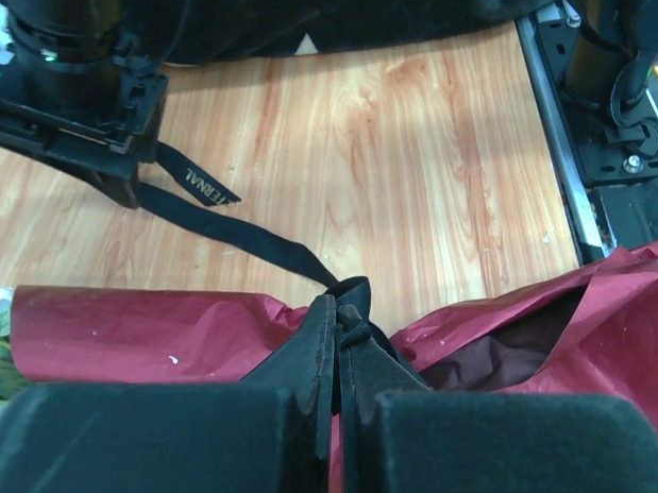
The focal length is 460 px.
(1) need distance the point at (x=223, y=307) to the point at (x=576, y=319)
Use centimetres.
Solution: 19.5 cm.
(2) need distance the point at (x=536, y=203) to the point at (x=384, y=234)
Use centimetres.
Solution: 12.2 cm.
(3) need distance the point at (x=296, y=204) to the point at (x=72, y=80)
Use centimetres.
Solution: 18.8 cm.
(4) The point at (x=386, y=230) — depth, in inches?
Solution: 14.6 in.
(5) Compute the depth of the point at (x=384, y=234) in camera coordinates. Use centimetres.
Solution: 36.9 cm.
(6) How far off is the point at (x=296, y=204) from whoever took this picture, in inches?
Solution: 15.7 in.
